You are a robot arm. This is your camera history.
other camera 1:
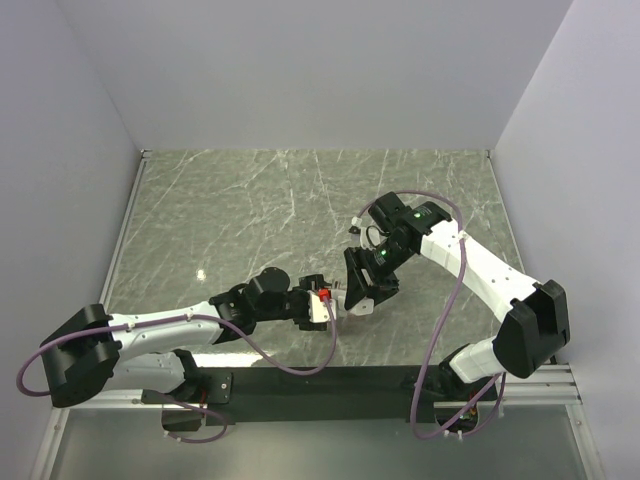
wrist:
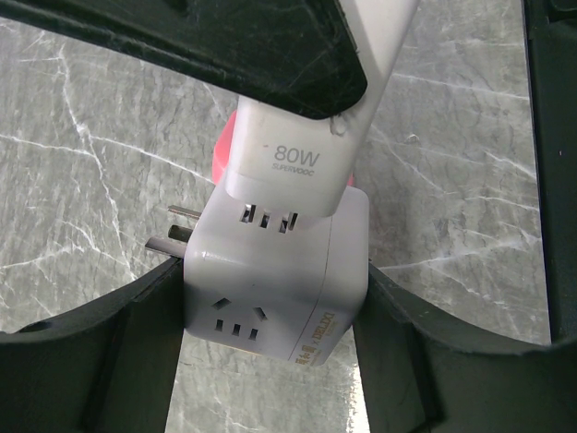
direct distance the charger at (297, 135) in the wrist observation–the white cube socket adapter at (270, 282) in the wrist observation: 1.9 inches
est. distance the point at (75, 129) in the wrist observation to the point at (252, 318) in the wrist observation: 15.8 inches
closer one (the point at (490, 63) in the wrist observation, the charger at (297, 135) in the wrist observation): The charger at (297, 135) in the wrist observation
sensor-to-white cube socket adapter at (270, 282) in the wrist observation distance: 4.3 inches
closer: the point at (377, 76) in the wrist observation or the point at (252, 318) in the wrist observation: The point at (377, 76) in the wrist observation
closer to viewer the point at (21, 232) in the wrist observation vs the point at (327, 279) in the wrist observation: The point at (327, 279) in the wrist observation
